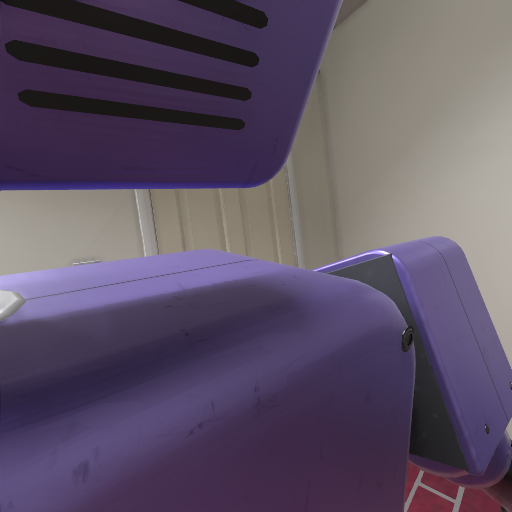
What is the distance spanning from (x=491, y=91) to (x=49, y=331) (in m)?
1.634

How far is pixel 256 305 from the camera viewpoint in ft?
0.375

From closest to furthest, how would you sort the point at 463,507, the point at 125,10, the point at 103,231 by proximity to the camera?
the point at 125,10 → the point at 103,231 → the point at 463,507

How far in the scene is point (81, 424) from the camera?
0.064 m

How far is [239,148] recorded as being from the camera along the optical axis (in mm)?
111

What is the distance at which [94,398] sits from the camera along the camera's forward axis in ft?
0.223

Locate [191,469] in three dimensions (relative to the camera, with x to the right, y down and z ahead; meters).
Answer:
(-0.018, 0.060, 0.075)

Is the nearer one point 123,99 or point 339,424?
point 123,99

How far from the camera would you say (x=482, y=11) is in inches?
43.82

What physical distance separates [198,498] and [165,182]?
10.5cm

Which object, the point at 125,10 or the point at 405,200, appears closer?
the point at 125,10

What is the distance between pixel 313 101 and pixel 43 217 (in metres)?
1.599

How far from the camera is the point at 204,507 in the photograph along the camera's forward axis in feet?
0.262

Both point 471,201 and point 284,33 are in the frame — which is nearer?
point 284,33

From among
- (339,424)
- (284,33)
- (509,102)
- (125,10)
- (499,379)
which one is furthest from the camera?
(509,102)

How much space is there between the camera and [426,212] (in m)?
1.379

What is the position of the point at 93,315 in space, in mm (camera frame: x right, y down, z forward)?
(-66, 24, 109)

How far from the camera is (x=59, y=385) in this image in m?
0.069

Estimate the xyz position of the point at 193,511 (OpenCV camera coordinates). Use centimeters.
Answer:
(-1.8, 7.3, 7.8)

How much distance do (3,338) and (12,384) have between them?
0.114ft

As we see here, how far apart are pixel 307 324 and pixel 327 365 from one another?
18 millimetres

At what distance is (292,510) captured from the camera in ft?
0.350

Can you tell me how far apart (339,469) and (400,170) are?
161.7 centimetres
